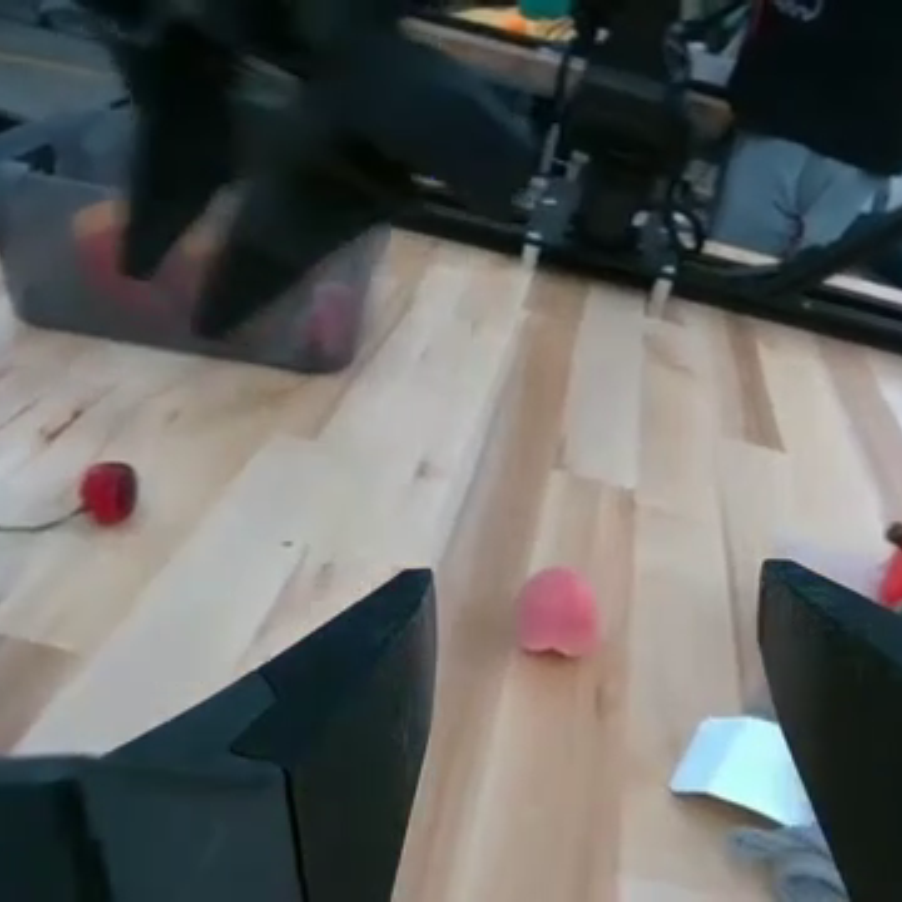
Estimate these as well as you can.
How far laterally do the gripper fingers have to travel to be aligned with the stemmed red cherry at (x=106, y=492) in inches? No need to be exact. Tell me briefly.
That's 7 in to the left.
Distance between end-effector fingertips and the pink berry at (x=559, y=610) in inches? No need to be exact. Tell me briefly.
About 7 in straight-line.
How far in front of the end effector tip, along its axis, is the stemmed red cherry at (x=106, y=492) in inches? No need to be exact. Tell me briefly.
That'd be 7 in.
